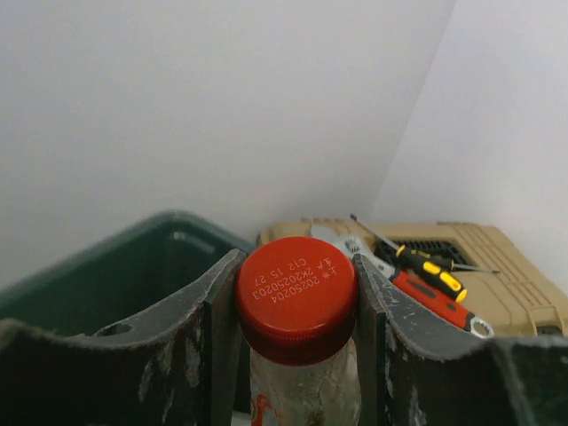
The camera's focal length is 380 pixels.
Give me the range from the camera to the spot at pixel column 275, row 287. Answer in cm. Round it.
12 centimetres
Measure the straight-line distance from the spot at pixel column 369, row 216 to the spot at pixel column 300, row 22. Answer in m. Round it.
0.51 metres
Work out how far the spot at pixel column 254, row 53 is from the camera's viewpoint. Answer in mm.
391 millimetres
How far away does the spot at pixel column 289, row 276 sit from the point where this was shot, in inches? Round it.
5 inches
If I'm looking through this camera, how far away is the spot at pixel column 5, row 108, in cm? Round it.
27 centimetres
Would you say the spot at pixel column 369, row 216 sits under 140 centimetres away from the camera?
yes
